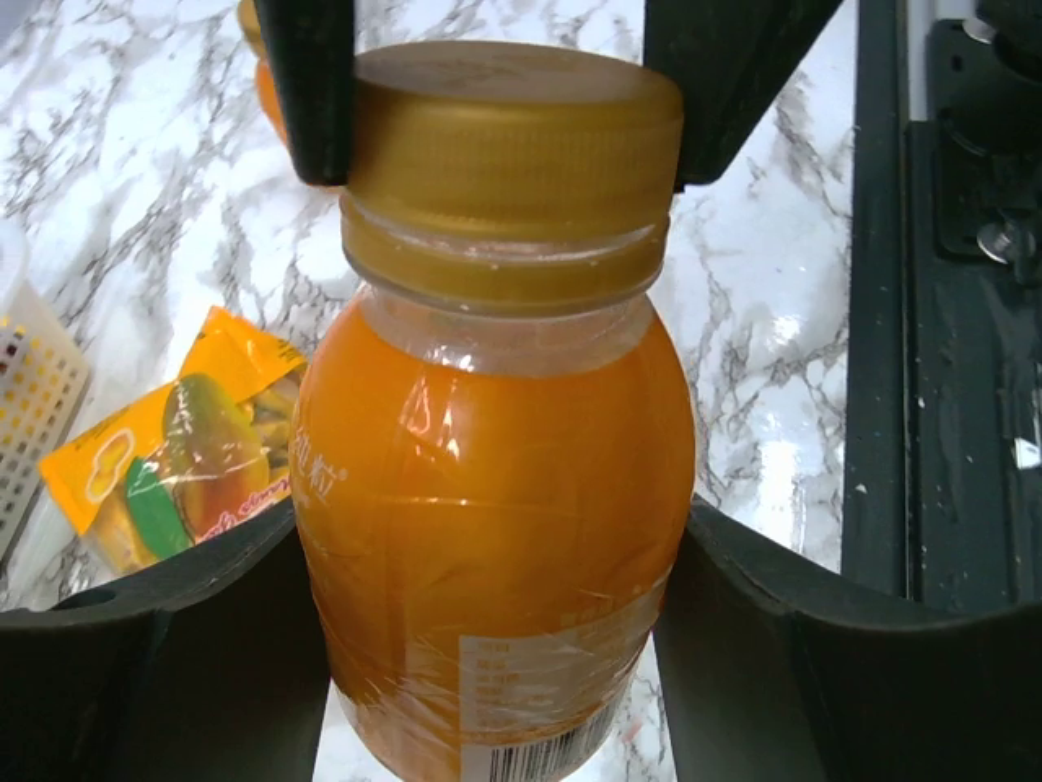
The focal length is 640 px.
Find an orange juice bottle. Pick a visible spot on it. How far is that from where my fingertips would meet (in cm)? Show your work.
Where the fingertips would meet: at (498, 479), depth: about 14.9 cm
Orange juice bottle: at (494, 443), depth: about 7.4 cm
Forward = object depth - fingertip depth = 7.4 - 14.9 = -7.5 cm
Right of the fingertips: about 0.3 cm
Down from the fingertips: about -1.4 cm
Distance = sqrt(forward^2 + right^2 + down^2) = sqrt((-7.5)^2 + 0.3^2 + (-1.4)^2) = 7.6 cm
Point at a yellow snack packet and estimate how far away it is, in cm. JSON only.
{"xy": [183, 465], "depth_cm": 29.5}
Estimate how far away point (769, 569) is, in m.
0.085
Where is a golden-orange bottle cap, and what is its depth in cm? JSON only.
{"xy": [526, 155], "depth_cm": 5.9}
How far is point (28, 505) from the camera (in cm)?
37.7
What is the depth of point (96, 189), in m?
0.476
